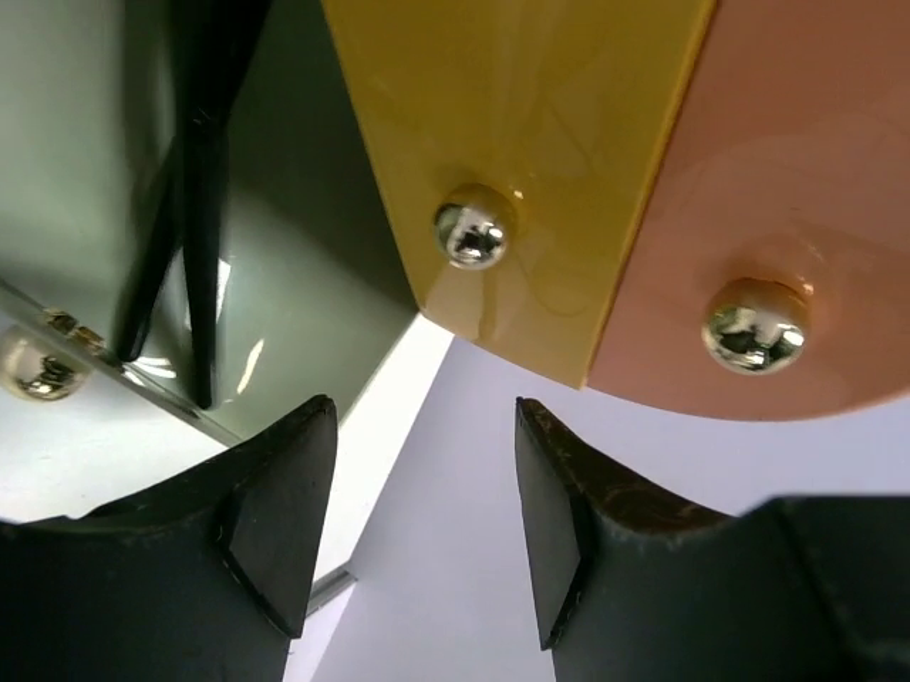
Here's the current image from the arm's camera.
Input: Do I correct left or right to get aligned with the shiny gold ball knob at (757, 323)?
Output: right
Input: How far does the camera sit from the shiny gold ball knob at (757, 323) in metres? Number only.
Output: 0.127
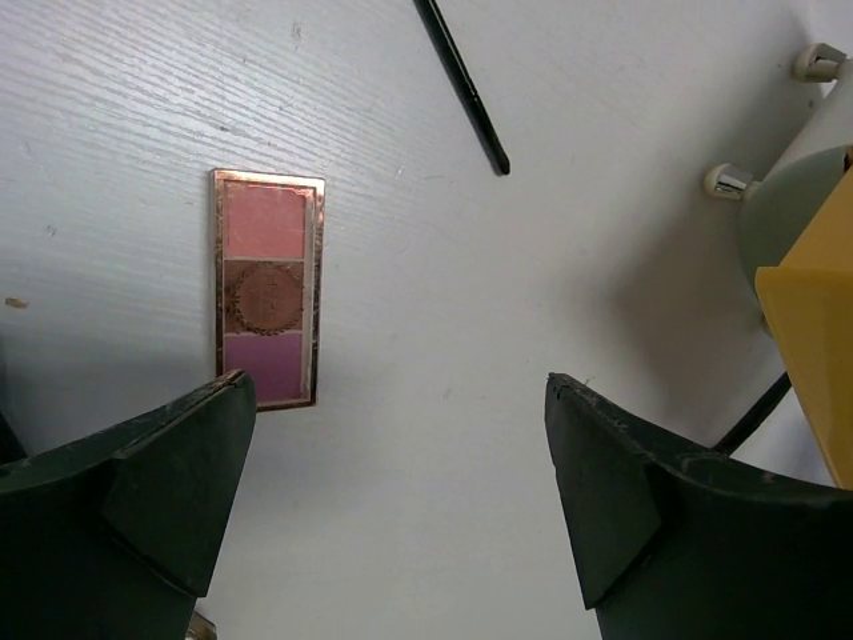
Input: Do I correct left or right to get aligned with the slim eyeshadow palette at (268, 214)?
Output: left
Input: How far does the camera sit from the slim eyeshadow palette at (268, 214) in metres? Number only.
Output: 0.225
